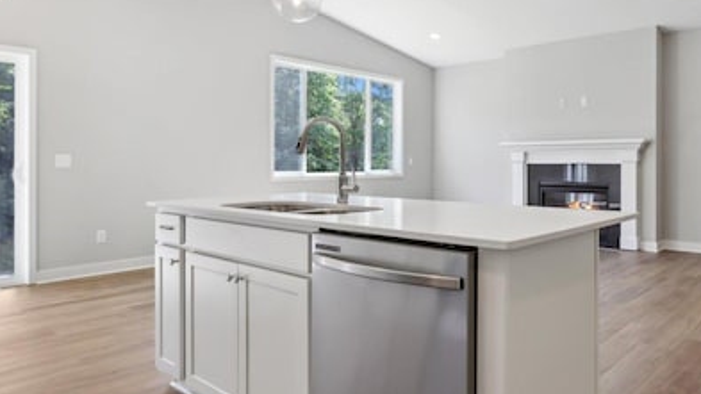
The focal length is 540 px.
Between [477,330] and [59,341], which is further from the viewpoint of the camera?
[59,341]

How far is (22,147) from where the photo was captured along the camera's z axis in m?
4.94

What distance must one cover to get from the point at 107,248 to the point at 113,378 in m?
2.78

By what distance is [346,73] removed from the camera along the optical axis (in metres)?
7.37

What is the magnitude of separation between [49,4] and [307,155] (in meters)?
3.18

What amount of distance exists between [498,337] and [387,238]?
16.7 inches

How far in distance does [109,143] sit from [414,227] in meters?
4.53

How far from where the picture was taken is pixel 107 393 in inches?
106

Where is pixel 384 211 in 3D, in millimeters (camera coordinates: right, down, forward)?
(138, 53, 2075)

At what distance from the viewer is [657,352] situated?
9.36ft

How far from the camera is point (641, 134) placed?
19.1 feet

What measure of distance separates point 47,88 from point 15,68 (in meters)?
0.29

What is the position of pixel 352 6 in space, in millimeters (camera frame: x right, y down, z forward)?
(40, -2380, 6616)

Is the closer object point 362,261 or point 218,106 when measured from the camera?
point 362,261

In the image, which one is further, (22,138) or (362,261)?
(22,138)

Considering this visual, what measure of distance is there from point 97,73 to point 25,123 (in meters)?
0.73

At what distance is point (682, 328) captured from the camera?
10.5 ft

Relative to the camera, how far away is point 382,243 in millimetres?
1552

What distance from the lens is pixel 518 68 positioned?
7029mm

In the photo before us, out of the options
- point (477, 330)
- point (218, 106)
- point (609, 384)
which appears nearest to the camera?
point (477, 330)

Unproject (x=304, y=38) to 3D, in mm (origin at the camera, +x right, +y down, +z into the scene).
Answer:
(-559, -2000, 6768)

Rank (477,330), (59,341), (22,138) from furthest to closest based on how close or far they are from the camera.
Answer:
(22,138), (59,341), (477,330)

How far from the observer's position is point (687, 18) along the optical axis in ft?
17.5
